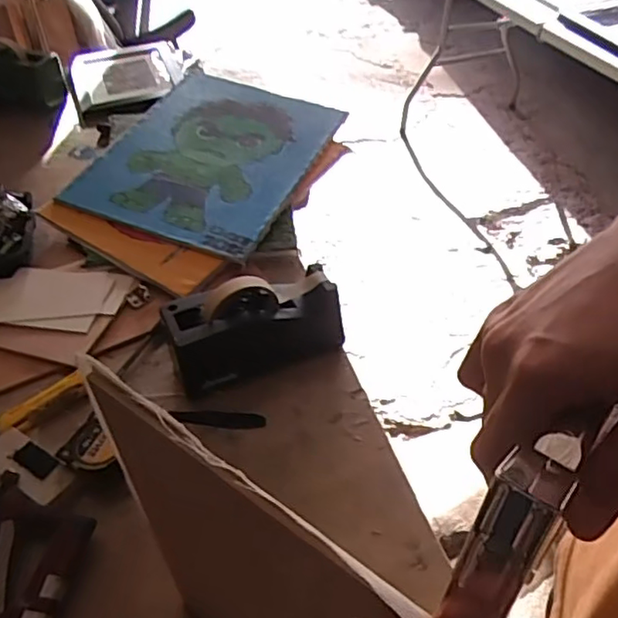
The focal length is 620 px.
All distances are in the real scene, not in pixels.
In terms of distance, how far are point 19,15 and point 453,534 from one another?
2.031 meters

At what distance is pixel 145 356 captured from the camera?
2.419 ft

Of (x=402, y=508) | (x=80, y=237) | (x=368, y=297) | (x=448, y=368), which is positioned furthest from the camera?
(x=368, y=297)

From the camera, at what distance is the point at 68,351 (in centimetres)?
74.5

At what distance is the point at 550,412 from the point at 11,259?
31.36 inches

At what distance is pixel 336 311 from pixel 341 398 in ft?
0.333

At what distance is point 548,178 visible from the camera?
233.8cm

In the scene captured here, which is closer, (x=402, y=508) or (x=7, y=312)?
(x=402, y=508)

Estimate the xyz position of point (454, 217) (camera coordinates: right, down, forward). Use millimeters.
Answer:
(518, -326, 2197)

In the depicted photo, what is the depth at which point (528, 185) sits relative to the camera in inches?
89.68

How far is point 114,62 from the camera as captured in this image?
53.16 inches

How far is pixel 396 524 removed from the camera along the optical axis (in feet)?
1.988

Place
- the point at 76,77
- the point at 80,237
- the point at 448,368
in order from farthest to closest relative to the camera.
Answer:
the point at 448,368
the point at 76,77
the point at 80,237

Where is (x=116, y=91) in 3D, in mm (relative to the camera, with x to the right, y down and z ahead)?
(-395, -446, 1267)

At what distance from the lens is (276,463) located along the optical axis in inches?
25.48

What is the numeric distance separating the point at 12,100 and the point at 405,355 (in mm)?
1157

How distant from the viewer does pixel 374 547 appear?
1.934 ft

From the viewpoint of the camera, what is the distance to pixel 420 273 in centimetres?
200.2

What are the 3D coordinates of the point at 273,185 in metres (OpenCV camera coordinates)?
(-0.055, -0.190, 0.948)

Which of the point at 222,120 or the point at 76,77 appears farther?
the point at 76,77

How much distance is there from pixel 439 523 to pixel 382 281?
83.3cm

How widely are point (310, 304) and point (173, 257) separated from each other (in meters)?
0.238
